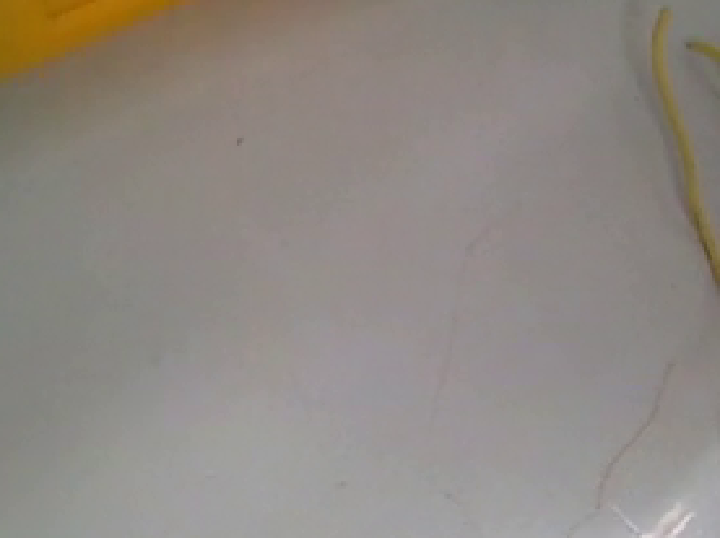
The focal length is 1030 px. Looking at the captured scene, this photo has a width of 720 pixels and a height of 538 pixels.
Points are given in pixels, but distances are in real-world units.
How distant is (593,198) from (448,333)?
0.059m

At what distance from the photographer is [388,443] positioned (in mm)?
244

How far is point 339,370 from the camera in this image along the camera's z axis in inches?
9.63

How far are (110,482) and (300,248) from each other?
0.067 metres

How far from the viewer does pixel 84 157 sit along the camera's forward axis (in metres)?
0.238

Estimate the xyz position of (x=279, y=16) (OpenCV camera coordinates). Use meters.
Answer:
(-0.020, -0.063, 0.260)

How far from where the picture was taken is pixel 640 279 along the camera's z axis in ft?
0.902

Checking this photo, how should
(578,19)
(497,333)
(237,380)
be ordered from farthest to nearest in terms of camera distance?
(578,19) → (497,333) → (237,380)

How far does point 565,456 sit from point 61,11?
15.5 centimetres

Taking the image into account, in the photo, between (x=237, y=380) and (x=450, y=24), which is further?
(x=450, y=24)

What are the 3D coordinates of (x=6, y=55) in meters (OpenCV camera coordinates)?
(-0.066, -0.041, 0.204)

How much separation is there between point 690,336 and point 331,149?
0.365ft

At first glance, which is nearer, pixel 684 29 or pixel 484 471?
pixel 484 471

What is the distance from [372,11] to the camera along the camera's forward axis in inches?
10.56

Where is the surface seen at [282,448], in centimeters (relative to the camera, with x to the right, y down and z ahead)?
(-1.7, 4.1, 23.7)

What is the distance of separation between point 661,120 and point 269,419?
0.466 ft

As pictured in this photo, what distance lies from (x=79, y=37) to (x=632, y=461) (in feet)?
0.548

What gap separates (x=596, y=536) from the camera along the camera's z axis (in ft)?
0.834

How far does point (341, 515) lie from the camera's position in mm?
237

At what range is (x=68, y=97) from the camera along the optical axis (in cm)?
24.0

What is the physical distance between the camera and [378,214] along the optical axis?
256mm

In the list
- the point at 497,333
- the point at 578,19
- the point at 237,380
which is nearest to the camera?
the point at 237,380
